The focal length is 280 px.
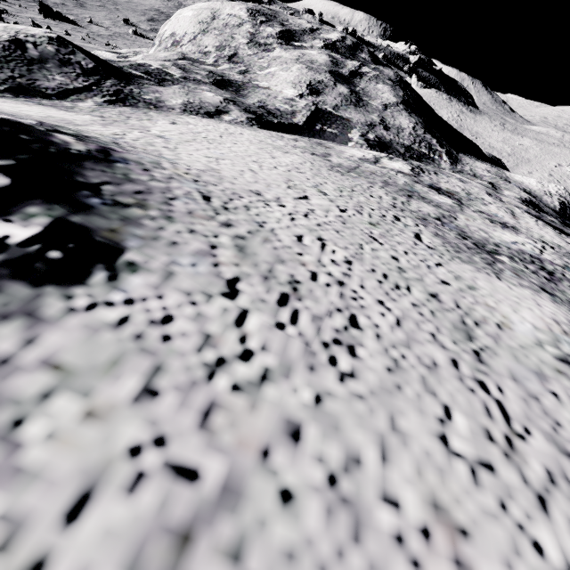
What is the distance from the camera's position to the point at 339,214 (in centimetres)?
104

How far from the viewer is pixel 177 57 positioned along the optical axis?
12.3 feet

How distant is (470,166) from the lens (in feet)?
10.5

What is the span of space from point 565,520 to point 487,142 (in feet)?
213

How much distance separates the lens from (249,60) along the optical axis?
3791mm

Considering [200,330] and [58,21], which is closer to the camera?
[200,330]

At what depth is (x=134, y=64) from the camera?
2.87 metres

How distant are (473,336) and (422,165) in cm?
193

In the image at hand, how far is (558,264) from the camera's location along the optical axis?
4.19 ft

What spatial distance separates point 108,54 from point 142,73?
3.29 metres

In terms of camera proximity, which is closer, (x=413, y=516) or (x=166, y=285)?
(x=413, y=516)

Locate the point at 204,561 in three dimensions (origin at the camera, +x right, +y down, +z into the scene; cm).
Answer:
(-7, 24, 25)

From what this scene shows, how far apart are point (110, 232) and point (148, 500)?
44 centimetres

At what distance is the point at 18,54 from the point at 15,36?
25cm

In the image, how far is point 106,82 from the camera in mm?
2146

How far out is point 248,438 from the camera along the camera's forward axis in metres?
0.34

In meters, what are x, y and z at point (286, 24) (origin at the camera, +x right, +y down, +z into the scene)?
(0.02, -4.10, 4.49)

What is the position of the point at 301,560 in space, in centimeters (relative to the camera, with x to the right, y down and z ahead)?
(2, 26, 27)

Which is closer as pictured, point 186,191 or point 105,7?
point 186,191

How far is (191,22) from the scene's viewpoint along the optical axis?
4277mm

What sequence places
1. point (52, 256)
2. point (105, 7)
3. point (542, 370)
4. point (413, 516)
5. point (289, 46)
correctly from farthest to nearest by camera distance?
point (105, 7), point (289, 46), point (542, 370), point (52, 256), point (413, 516)

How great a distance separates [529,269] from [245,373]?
4.30 feet

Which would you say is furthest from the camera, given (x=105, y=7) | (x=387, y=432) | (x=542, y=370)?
(x=105, y=7)
